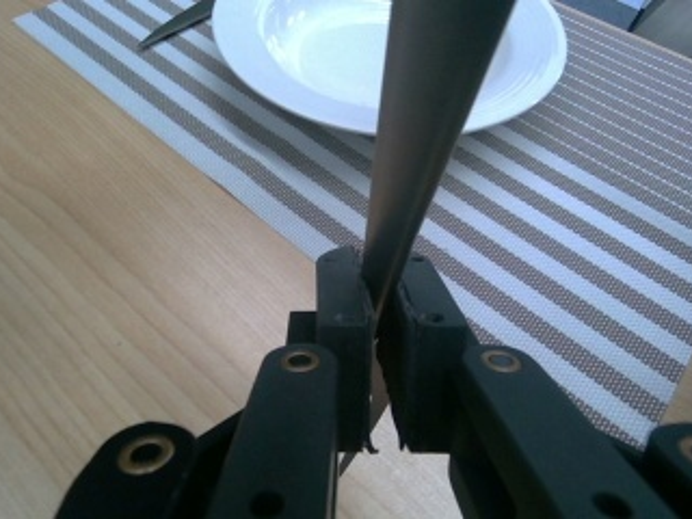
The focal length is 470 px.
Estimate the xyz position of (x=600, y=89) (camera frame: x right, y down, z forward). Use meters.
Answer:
(0.166, -0.111, 0.312)

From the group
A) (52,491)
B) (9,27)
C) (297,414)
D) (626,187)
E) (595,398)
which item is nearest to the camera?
(297,414)

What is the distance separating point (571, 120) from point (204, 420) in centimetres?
27.0

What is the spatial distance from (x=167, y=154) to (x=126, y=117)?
42 millimetres

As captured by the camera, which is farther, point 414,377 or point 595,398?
point 595,398

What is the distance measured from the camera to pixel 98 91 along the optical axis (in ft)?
0.938

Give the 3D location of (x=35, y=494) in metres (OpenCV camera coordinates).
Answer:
(-0.115, 0.087, 0.168)

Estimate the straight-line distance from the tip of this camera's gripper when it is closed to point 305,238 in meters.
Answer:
0.126

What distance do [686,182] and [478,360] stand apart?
0.888 ft

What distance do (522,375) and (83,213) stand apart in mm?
236

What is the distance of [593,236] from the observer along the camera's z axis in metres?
0.247

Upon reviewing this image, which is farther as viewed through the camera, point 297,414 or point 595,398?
point 595,398

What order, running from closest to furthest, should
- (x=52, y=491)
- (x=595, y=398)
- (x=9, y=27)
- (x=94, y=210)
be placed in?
1. (x=52, y=491)
2. (x=595, y=398)
3. (x=94, y=210)
4. (x=9, y=27)

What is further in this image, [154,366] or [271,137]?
[271,137]

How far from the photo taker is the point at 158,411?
0.612 ft

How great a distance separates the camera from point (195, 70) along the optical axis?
0.302 metres

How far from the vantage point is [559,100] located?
0.304m

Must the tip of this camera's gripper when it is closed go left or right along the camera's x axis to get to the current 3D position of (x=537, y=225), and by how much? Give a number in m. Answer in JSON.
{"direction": "right", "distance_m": 0.095}

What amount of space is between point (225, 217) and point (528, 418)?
0.670ft

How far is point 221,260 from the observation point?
22.6cm

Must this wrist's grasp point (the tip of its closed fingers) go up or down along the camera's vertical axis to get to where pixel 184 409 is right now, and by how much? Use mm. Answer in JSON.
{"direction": "down", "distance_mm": 55}

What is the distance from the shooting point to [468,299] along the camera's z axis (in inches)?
8.77

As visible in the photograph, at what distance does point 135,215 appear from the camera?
237 millimetres

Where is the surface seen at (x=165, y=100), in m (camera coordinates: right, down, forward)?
(-0.111, -0.098, 0.284)

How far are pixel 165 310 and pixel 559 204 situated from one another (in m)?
0.209

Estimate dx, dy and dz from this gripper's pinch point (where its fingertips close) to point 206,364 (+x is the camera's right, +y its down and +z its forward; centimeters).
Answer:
(-6.4, 3.8, 8.6)

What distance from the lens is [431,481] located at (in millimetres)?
180
